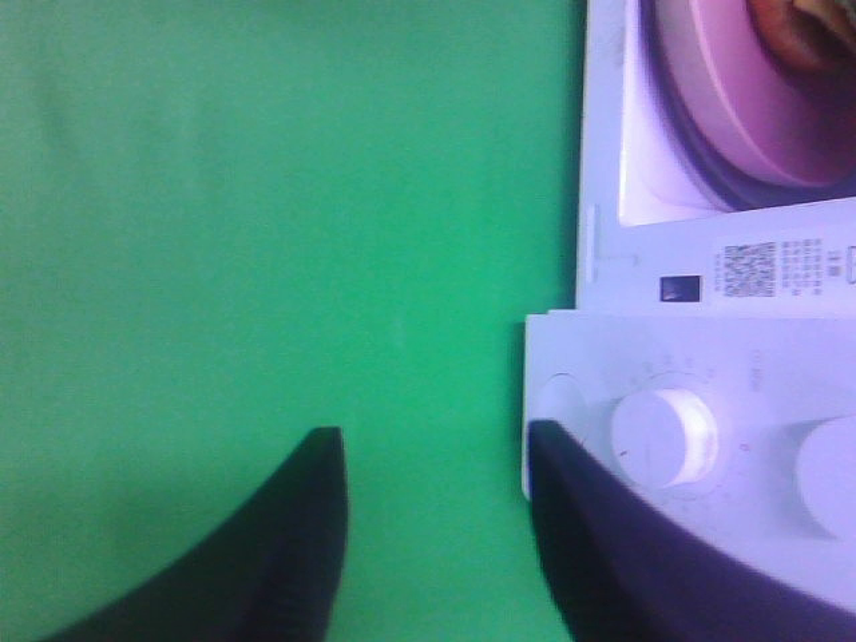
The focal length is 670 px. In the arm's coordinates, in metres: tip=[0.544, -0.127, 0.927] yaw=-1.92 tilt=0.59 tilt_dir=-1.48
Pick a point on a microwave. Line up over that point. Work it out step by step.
Microwave: pixel (697, 377)
Spot straight below the gripper: (189, 324)
Error right in the picture ≈ 0.158 m
Error up in the picture ≈ -0.015 m
Picture right, in the arm's axes = (cos(yaw), sin(yaw)) = (cos(-1.92), sin(-1.92)) = (-0.342, -0.940)
Picture up, in the arm's axes = (-sin(yaw), cos(yaw)) = (0.940, -0.342)
Move = error right · picture right + error up · picture up = 0.158 · (-0.342, -0.940) + (-0.015) · (0.940, -0.342) = (-0.068, -0.143) m
New position = tip + move = (0.544, -0.127) + (-0.068, -0.143) = (0.476, -0.270) m
Distance to move = √((-0.068)² + (-0.143)²) = 0.158 m
Lined up already (within 0.02 m)? 0.158 ≥ 0.02, so no
